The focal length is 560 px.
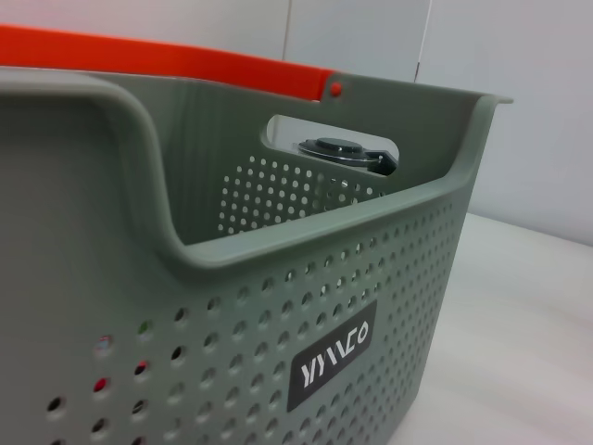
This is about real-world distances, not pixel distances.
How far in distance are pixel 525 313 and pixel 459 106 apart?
10.70 inches

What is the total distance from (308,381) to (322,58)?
20.60 inches

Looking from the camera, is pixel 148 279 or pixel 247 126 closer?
pixel 148 279

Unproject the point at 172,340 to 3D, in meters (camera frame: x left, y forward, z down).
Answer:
(0.027, 0.131, 0.026)

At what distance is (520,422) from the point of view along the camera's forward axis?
1.187 ft

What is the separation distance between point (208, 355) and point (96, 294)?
4.1 centimetres

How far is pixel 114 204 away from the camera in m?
0.105

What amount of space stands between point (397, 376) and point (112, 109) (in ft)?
0.724

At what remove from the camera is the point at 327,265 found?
0.588 ft

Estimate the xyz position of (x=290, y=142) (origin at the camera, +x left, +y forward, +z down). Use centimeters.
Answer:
(0.0, 62.6, -9.4)

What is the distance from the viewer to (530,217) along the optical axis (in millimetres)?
846

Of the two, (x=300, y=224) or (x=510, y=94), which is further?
(x=510, y=94)

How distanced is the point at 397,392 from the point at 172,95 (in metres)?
0.272

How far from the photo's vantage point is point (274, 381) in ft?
0.562

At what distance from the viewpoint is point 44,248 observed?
97 mm

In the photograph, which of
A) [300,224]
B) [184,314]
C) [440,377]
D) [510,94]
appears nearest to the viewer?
[184,314]

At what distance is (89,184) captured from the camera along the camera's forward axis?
3.92 inches

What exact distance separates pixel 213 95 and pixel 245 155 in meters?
0.051

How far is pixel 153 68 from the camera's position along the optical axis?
0.415 meters

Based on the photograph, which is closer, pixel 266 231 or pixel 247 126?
pixel 266 231

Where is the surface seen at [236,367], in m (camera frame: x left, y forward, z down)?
(0.015, 0.153, 0.038)

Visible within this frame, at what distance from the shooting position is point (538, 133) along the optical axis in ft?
2.695

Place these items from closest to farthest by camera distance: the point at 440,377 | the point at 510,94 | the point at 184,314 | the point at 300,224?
1. the point at 184,314
2. the point at 300,224
3. the point at 440,377
4. the point at 510,94
